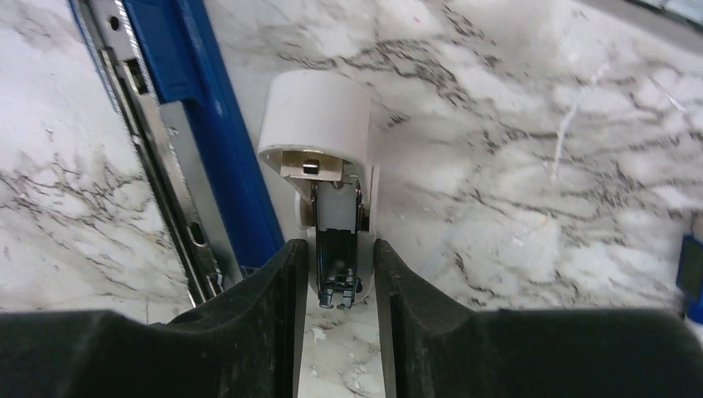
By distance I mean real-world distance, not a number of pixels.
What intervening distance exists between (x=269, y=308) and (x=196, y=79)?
0.280 ft

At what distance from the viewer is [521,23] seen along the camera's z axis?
0.365 feet

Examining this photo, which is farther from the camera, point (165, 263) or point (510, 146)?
point (165, 263)

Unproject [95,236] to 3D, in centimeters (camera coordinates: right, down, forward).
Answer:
(-12.8, 1.8, 17.7)

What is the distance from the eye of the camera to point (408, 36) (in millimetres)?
118

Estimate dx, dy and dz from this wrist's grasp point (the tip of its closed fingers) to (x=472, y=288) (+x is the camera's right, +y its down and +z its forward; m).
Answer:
(0.056, 0.018, 0.003)

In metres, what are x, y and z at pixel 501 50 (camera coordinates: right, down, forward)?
(0.048, -0.048, 0.115)

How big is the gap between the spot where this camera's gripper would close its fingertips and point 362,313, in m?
0.04

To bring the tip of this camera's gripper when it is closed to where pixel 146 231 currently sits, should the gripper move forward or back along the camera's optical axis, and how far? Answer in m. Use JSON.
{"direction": "forward", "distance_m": 0.021}

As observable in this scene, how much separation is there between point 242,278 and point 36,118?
11.7cm

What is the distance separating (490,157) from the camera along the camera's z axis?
129 millimetres

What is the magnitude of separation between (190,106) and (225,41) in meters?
0.03

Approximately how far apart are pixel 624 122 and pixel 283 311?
0.404 feet

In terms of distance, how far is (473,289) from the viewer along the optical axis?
152mm

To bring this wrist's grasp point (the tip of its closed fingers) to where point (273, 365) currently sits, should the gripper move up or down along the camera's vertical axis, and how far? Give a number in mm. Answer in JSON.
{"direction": "down", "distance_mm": 19}

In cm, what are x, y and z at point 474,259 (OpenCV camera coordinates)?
(4.9, 2.4, 14.6)

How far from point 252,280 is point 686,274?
0.15 m

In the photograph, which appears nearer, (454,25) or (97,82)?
(454,25)

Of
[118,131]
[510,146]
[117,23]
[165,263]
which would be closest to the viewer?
[117,23]

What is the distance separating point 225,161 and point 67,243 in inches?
4.56

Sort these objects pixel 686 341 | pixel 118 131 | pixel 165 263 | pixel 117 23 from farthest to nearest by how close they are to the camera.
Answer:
pixel 165 263 → pixel 118 131 → pixel 117 23 → pixel 686 341

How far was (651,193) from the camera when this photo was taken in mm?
125

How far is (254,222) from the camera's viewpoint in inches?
5.71

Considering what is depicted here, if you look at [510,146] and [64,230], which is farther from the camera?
[64,230]

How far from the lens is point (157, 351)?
0.04 m

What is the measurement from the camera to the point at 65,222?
0.18 metres

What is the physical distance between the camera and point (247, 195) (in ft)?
0.46
